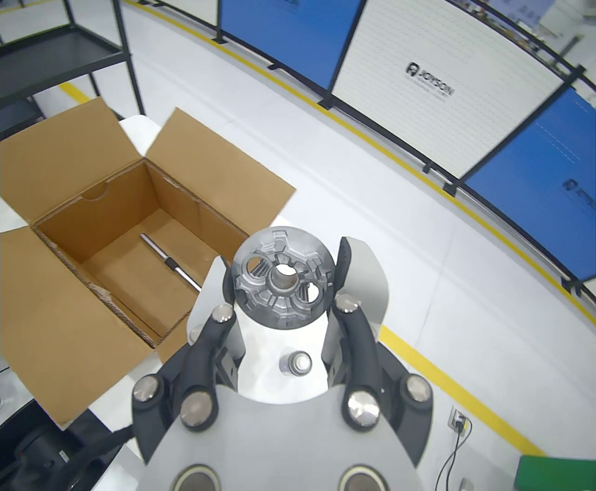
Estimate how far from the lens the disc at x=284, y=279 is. roughly 11.3 cm
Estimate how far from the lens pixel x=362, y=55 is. roughly 173.6 cm
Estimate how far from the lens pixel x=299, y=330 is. roughly 51.3 cm
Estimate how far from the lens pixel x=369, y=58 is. roughly 172.4 cm
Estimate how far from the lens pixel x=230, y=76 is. roughly 205.2 cm
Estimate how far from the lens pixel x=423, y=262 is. roughly 152.5 cm
